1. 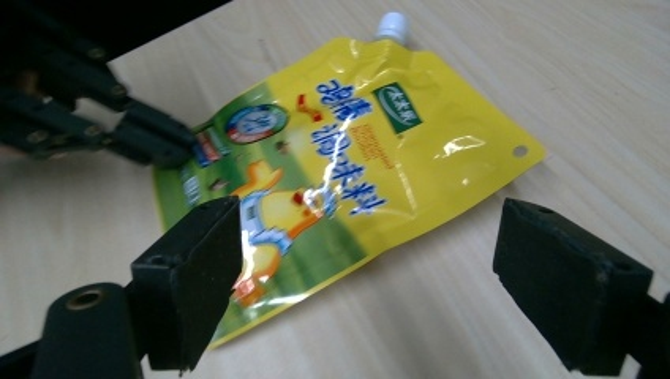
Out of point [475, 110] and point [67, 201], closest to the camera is point [475, 110].
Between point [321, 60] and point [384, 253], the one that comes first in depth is point [384, 253].
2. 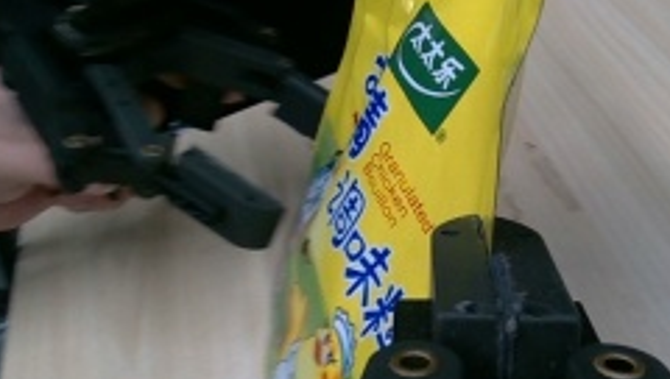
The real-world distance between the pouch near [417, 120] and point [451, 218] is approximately 3 cm.
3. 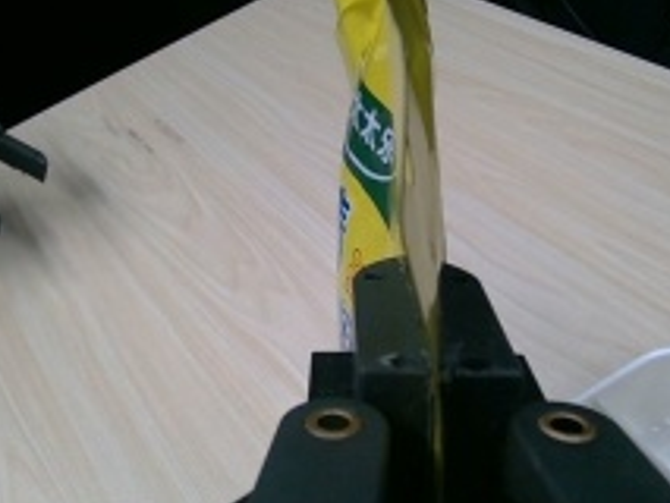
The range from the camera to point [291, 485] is 6 cm.
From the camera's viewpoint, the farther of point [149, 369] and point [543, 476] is point [149, 369].
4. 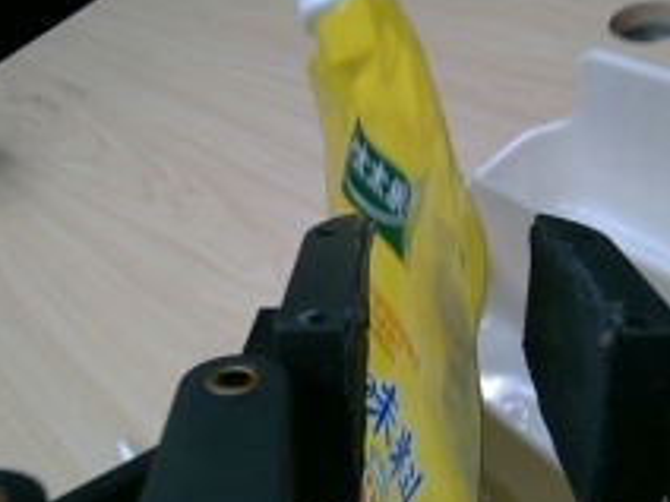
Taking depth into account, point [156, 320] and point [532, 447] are 21 cm apart.
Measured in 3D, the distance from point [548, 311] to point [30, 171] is 52 cm.
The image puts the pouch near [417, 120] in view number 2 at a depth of 13 cm.
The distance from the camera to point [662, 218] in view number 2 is 25 cm.
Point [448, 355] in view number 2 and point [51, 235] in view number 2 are 36 cm apart.
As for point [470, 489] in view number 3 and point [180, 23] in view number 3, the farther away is point [180, 23] in view number 3.
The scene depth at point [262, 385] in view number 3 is 40 cm.
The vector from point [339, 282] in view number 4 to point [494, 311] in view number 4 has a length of 25 cm.
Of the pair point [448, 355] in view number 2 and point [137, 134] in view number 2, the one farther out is point [137, 134] in view number 2.
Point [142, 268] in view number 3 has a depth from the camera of 49 cm.
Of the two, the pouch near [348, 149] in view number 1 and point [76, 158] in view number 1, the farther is point [76, 158] in view number 1.
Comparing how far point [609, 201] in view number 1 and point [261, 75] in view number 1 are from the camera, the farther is point [261, 75] in view number 1.
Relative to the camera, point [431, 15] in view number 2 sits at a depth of 13 cm.
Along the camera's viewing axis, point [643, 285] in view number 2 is 23 cm out.
